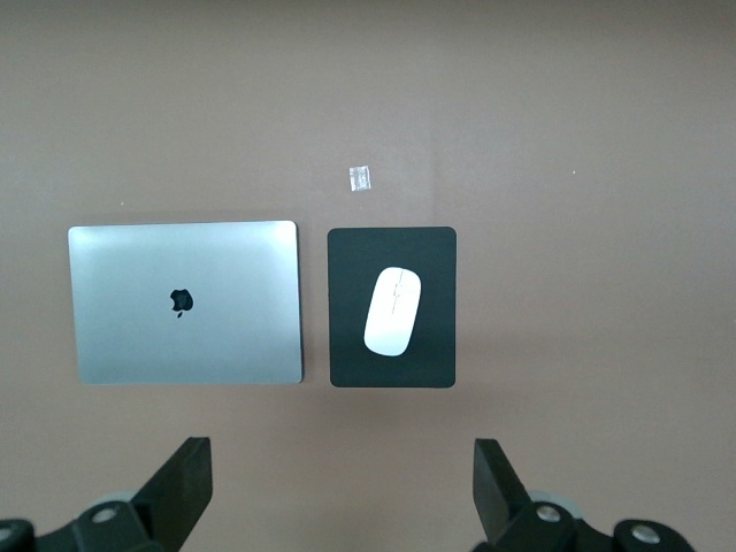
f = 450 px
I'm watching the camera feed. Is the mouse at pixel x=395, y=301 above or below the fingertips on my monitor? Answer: above
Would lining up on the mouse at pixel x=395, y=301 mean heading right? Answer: yep
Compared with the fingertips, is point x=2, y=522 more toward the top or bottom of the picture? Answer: bottom
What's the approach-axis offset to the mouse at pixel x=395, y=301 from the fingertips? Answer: about 39.4 centimeters
